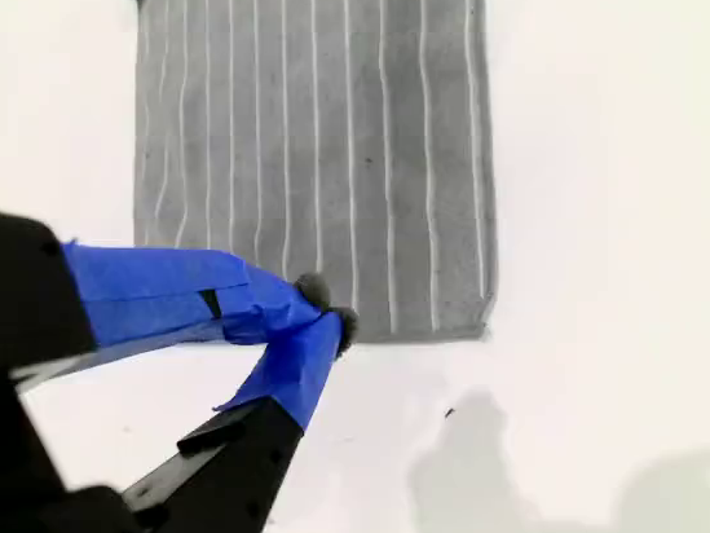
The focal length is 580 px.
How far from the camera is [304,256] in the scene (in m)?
0.312

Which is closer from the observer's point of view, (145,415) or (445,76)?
(445,76)

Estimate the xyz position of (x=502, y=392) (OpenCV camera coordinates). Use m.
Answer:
(0.062, 0.053, 0.246)

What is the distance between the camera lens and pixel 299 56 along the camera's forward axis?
0.337 meters

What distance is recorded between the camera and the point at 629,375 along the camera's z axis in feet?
0.712

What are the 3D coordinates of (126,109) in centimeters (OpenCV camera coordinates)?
(-17.7, -12.2, 46.0)

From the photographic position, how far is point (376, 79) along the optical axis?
0.298 metres

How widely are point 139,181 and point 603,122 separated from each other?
1.090ft

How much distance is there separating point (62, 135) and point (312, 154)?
1.021ft

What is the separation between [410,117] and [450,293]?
3.53 inches

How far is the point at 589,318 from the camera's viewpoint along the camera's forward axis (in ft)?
0.752

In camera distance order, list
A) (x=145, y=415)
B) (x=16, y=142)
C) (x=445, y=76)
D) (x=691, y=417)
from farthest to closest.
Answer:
(x=16, y=142), (x=145, y=415), (x=445, y=76), (x=691, y=417)

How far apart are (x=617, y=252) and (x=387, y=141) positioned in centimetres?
12.0

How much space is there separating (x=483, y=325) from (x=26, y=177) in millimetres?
485

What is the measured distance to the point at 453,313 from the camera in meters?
0.257

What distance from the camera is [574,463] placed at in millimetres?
225

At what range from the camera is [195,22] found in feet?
1.338

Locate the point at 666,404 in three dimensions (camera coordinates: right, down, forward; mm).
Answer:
(112, 49, 208)

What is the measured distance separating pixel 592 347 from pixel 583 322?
10 mm

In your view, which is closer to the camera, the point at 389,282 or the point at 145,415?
the point at 389,282

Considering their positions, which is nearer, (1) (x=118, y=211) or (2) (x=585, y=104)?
(2) (x=585, y=104)

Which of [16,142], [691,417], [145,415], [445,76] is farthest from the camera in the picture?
[16,142]

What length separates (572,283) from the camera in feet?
0.769
